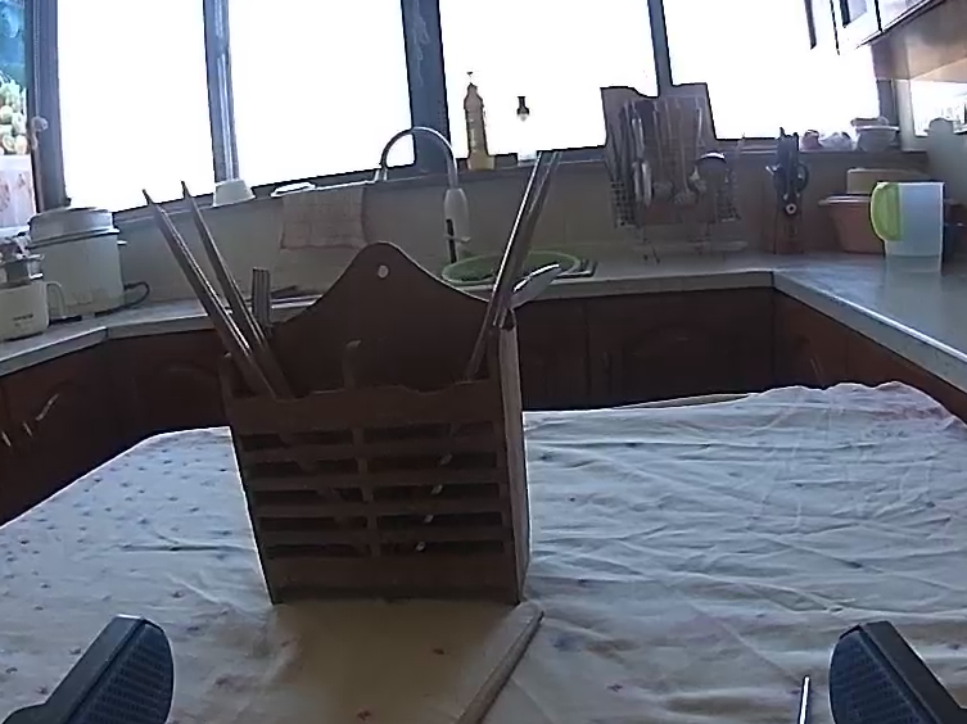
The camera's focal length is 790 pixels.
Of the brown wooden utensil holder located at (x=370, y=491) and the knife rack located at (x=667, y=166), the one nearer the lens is the brown wooden utensil holder.
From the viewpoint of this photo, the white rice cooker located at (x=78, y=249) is 186.6 centimeters away.
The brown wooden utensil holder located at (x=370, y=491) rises 10.5 centimeters from the table.
